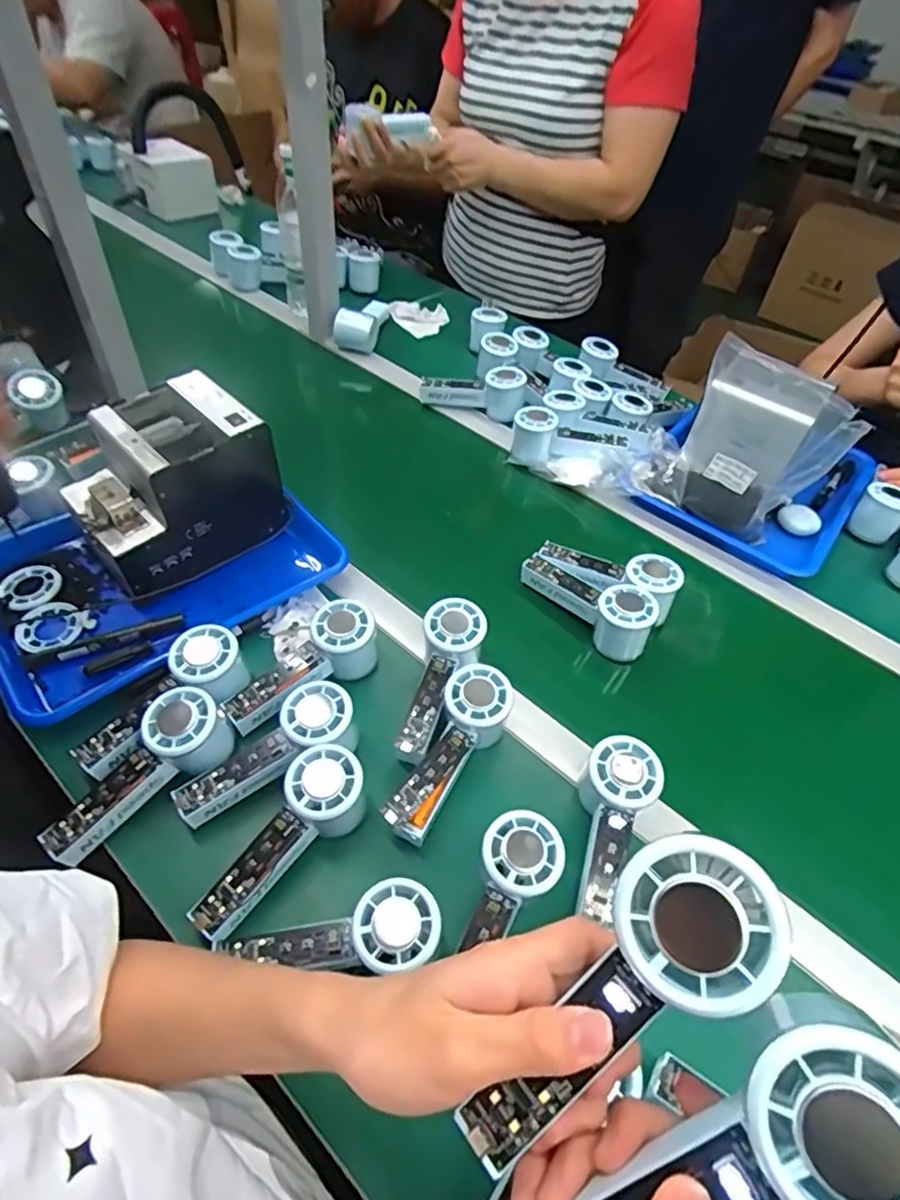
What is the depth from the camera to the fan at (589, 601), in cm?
65.4
